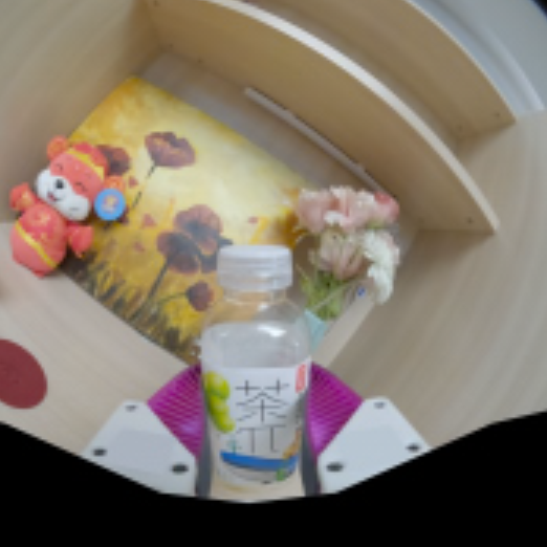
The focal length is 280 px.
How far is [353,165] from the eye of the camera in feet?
1.698

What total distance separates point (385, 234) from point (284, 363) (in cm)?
36.7

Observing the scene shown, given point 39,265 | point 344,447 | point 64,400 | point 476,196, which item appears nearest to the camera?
point 344,447

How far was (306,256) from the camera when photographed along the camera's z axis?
1.829 ft

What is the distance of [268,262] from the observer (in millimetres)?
117

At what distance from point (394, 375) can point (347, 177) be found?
406 millimetres

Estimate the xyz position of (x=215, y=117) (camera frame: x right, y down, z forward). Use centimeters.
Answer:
(-11.4, -31.8, 49.0)

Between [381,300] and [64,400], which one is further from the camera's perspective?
[381,300]

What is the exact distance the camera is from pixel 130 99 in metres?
0.416

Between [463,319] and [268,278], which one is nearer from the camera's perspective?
[268,278]

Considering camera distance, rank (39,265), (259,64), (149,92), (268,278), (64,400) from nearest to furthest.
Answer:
(268,278) < (64,400) < (39,265) < (259,64) < (149,92)

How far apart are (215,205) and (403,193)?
375 mm

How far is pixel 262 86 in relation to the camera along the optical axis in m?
0.439

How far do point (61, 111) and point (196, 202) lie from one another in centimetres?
32.4

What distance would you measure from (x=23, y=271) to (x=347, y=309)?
634 mm

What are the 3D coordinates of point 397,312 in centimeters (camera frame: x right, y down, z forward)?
(25.0, 8.1, 51.0)

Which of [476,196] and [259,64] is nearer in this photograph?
[476,196]

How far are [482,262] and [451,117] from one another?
1.451 ft

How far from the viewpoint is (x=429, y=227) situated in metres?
0.549

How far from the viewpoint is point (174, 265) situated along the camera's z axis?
0.436 meters

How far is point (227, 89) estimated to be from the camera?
0.485 meters

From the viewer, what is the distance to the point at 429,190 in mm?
420

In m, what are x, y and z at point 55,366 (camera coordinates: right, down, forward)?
(-0.242, 0.112, 0.222)
